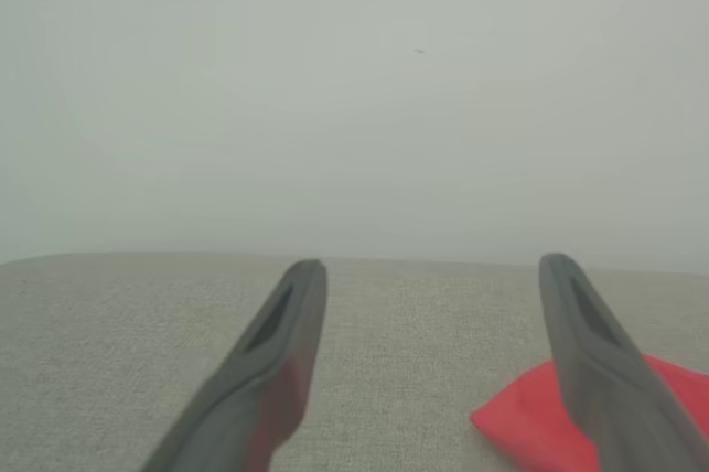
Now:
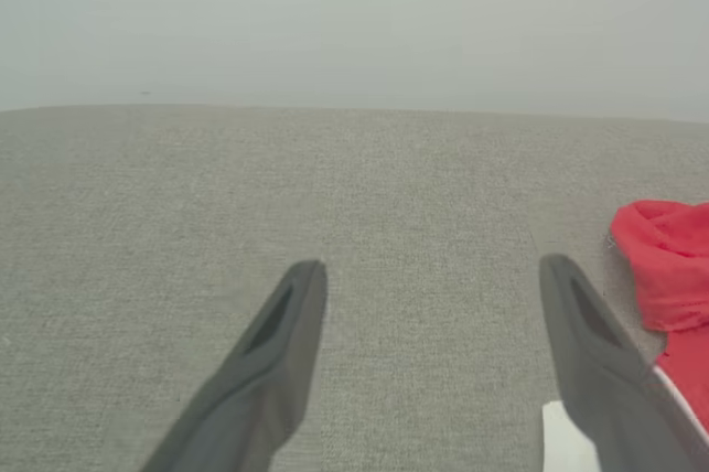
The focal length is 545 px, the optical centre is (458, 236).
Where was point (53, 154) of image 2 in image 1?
[87, 305]
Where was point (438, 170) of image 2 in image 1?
[459, 330]
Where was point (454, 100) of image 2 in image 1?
[475, 248]
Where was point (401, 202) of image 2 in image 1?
[422, 365]
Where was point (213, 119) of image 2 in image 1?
[243, 271]
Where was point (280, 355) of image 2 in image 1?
on the gripper
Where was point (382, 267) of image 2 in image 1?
[400, 440]
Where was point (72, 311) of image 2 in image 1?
out of view
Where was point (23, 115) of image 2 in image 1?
[65, 261]
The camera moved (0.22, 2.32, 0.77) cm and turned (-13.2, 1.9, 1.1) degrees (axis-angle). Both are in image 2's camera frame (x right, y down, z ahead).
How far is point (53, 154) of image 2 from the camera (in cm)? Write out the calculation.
Same point in image 1: (87, 305)
Lens distortion: too large to triangulate
Depth by eye: about 37.3 cm
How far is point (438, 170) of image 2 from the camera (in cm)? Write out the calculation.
Same point in image 1: (459, 330)
Lens distortion: small
Corrected for the turn = (459, 330) rotated by (13.2, -1.9, -1.1) degrees = (442, 204)
Shift in y = 204 - 170 = 34 px
Pixels from centre = 204 - 236 = -32 px
Depth = (focal length * move down - pixels from centre * move ahead) / shift = (545 * 2.32 - (-32) * 0.77) / 34 = (1264.4 - (-24.64)) / 34 = 1289.04 / 34 = 37.9 cm
